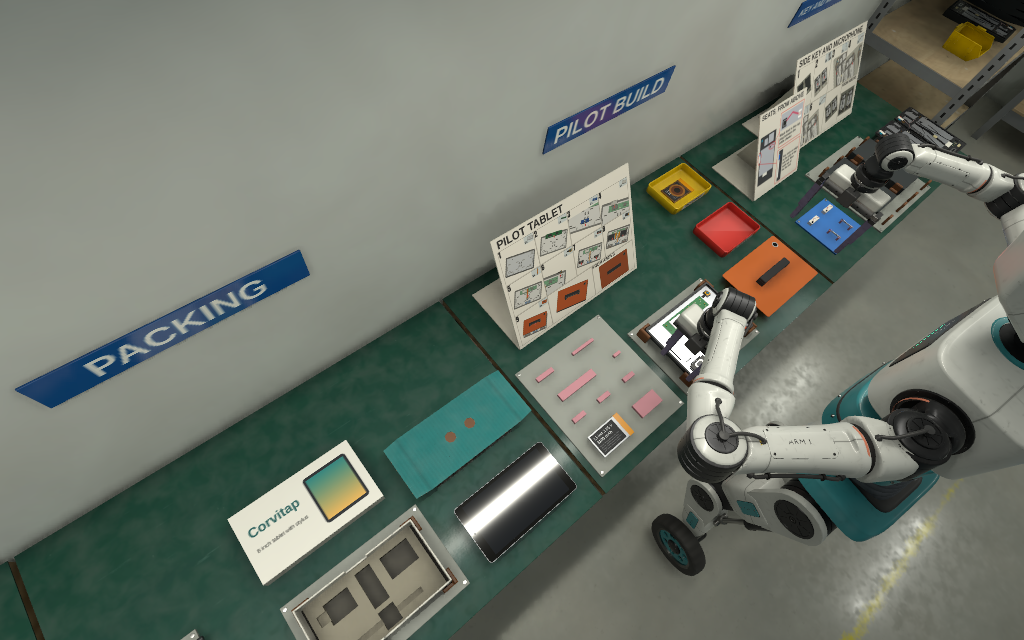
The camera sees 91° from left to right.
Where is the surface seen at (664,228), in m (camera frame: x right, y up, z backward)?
(0.445, 0.267, -1.479)

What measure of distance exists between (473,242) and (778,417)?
165.3cm

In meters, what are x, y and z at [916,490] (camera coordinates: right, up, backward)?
(0.901, -0.380, -1.131)

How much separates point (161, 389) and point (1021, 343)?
1.393m

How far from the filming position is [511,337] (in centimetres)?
124.3

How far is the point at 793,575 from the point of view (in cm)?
183.5

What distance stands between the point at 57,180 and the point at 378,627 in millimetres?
827

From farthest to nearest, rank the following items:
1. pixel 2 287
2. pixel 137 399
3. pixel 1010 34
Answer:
pixel 1010 34 → pixel 137 399 → pixel 2 287

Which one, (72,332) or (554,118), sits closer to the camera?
(72,332)

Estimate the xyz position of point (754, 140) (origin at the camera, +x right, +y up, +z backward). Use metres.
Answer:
(0.820, 0.607, -1.716)

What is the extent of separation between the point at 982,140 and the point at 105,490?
184.17 inches

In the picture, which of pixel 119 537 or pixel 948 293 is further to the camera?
pixel 948 293

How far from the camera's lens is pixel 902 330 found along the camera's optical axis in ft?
7.995

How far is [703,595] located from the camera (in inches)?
69.61

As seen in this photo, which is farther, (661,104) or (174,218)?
(661,104)

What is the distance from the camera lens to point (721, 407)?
79.2cm

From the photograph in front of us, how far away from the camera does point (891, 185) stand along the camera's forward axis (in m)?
1.655

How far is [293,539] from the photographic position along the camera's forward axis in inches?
37.37

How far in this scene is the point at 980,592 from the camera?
1.881m

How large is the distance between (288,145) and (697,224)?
1150mm

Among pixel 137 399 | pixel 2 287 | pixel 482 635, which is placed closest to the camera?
pixel 2 287

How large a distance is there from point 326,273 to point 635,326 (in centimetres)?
76.7

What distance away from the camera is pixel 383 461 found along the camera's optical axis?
1.069 metres
